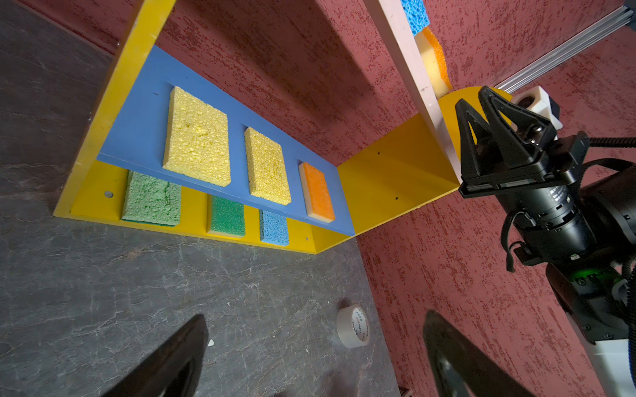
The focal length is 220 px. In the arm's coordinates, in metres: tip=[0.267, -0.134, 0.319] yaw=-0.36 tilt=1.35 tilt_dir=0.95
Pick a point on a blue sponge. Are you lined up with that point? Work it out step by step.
Blue sponge: pixel (275, 235)
Where the gripper would land if it went straight down: (96, 391)
Offset right in the image ≈ 0.184 m
Offset up in the image ≈ 0.272 m
Image right, in the arm's axes = (cos(yaw), sin(yaw)) = (cos(-0.36), sin(-0.36)) = (0.936, -0.352)
Image up, in the arm's axes = (-sin(yaw), cos(yaw)) = (0.352, 0.936)
Move = offset right × image right + offset up × image up = 0.184 × (0.936, -0.352) + 0.272 × (0.352, 0.936) = (0.268, 0.190) m
Target = tip + move = (0.267, -0.134) + (0.268, 0.190) = (0.535, 0.056) m
Distance to move = √(0.268² + 0.190²) = 0.329 m
Lined up (within 0.02 m)? 0.329 ≥ 0.02, so no
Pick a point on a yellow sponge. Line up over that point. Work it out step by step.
Yellow sponge: pixel (197, 146)
Where the gripper would land if it went straight down: (96, 391)
Offset right in the image ≈ -0.052 m (measured parallel to the ground, though from here the point appears right of the landing spot)
Offset up in the image ≈ 0.213 m
Image right, in the arm's axes = (cos(yaw), sin(yaw)) = (cos(-0.36), sin(-0.36)) = (0.936, -0.352)
Image up, in the arm's axes = (-sin(yaw), cos(yaw)) = (0.352, 0.936)
Move = offset right × image right + offset up × image up = -0.052 × (0.936, -0.352) + 0.213 × (0.352, 0.936) = (0.026, 0.218) m
Target = tip + move = (0.267, -0.134) + (0.026, 0.218) = (0.293, 0.084) m
Distance to move = √(0.026² + 0.218²) = 0.220 m
Lined up before moving (within 0.02 m)? 0.220 ≥ 0.02, so no
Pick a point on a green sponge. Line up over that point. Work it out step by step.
Green sponge: pixel (153, 196)
Where the gripper would land if it went straight down: (96, 391)
Offset right in the image ≈ -0.054 m (measured parallel to the ground, though from here the point appears right of the landing spot)
Offset up in the image ≈ 0.212 m
Image right, in the arm's axes = (cos(yaw), sin(yaw)) = (cos(-0.36), sin(-0.36)) = (0.936, -0.352)
Image up, in the arm's axes = (-sin(yaw), cos(yaw)) = (0.352, 0.936)
Move = offset right × image right + offset up × image up = -0.054 × (0.936, -0.352) + 0.212 × (0.352, 0.936) = (0.024, 0.217) m
Target = tip + move = (0.267, -0.134) + (0.024, 0.217) = (0.291, 0.083) m
Distance to move = √(0.024² + 0.217²) = 0.218 m
Lined up before moving (within 0.02 m)? 0.218 ≥ 0.02, so no
